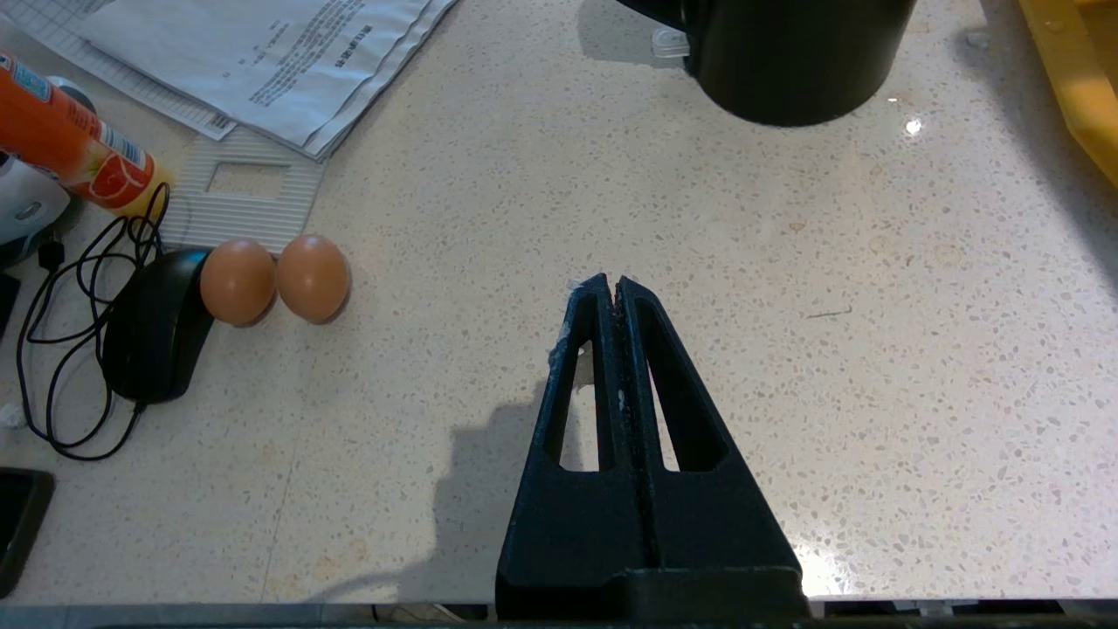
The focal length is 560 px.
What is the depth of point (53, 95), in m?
0.36
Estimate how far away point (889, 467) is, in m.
0.29
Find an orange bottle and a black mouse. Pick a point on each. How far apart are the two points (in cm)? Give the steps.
Orange bottle: at (78, 149), depth ≈ 37.7 cm
Black mouse: at (157, 322), depth ≈ 37.7 cm
Offset in the image plane ≈ 13.0 cm
Depth offset = 37.7 - 37.7 = 0.0 cm
Straight-line distance = √(offset in the image plane² + depth offset²) = √(13.0² + 0.0²) = 13.0 cm
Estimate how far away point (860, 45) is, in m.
0.32
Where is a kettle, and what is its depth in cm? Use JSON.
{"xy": [790, 52], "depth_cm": 32.6}
